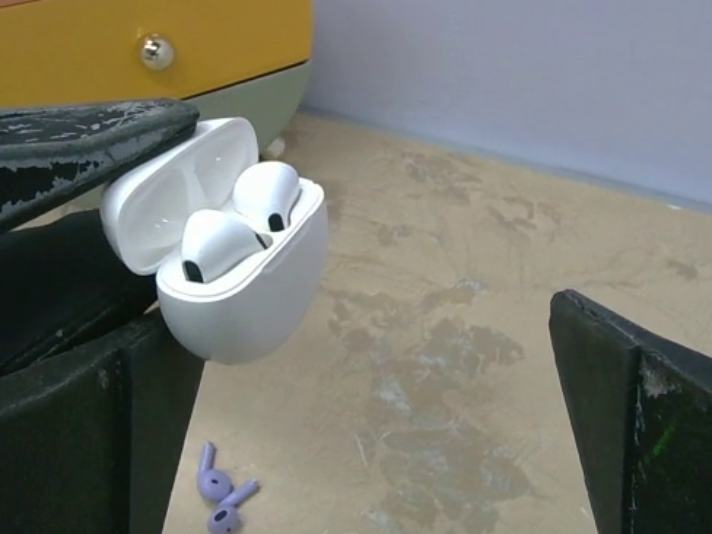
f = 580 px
Operator: I'd like the distance from the camera to the spot at pixel 240,305.
A: 0.077 m
B: 0.114 m
Robot: B
Operator: Tell me if the spot at pixel 480,502 is farther away than the spot at pixel 242,188.
A: Yes
B: No
Robot: A
Operator: Estimate how far from the lens the spot at pixel 44,59 is.
A: 0.182 m
B: 0.319 m
Robot: B
Operator: ok so the spot at pixel 613,199 and the spot at pixel 136,132, which one is further away from the camera in this shot
A: the spot at pixel 136,132
B: the spot at pixel 613,199
Robot: B
